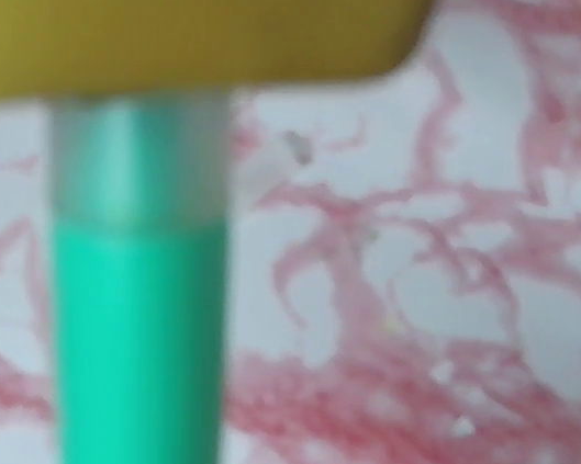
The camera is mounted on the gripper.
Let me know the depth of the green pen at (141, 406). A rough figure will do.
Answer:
5 centimetres.
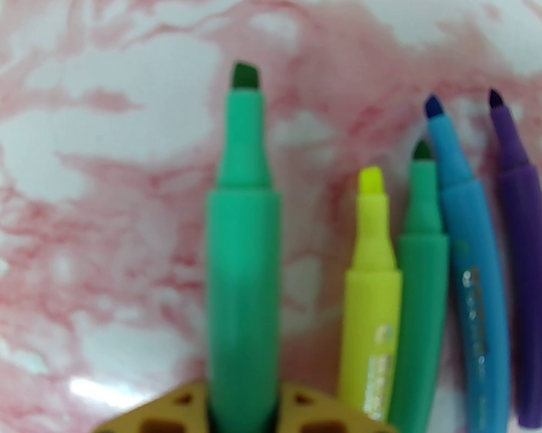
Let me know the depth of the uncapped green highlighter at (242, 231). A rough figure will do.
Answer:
6 centimetres.
